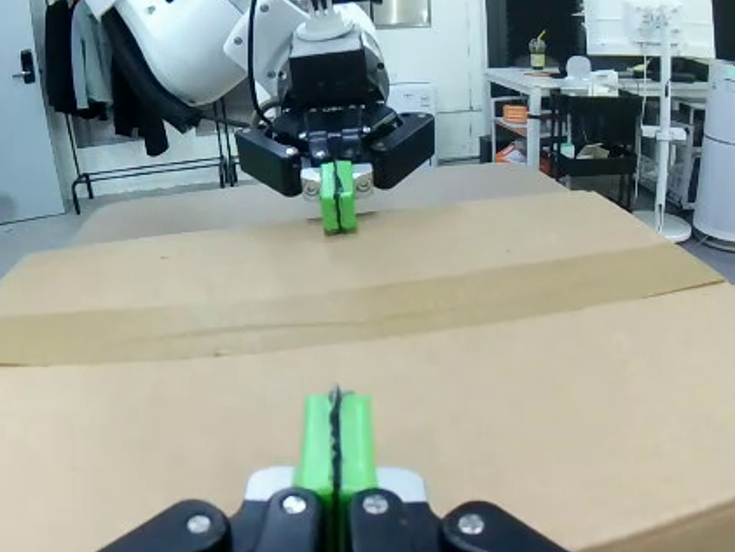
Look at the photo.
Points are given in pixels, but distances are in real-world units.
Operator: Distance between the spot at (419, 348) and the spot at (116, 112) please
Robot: I get 395.5 centimeters.
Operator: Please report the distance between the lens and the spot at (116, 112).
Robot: It's about 365.2 centimeters away.
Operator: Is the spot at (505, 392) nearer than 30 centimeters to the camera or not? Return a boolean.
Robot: true
